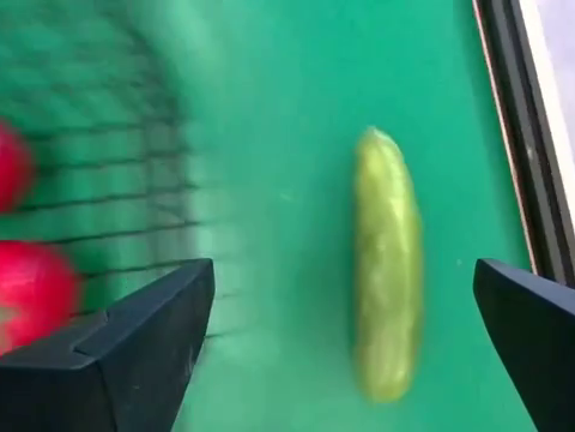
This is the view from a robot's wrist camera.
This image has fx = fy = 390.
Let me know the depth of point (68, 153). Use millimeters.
~297 mm

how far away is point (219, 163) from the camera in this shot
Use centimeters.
~28.4 cm

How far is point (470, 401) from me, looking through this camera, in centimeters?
~25.3 cm

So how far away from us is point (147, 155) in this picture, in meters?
~0.291 m

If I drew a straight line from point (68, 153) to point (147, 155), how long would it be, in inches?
~2.3 in

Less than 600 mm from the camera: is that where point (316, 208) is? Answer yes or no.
yes

